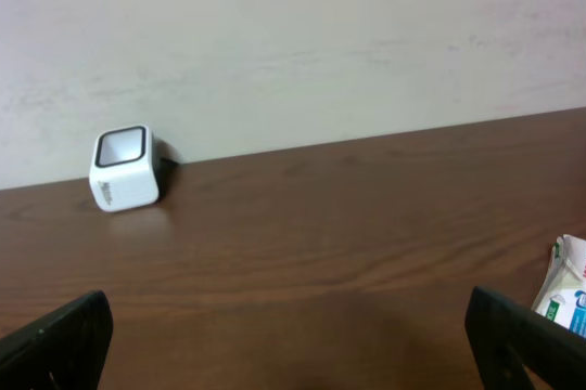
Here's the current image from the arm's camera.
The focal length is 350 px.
Operator: How far in the gripper's pointing direction does the packet lie beyond the fingertips?
Robot: 12.6cm.
Operator: Give the lateral move that would center the gripper on the packet.
Robot: 21.4cm right.
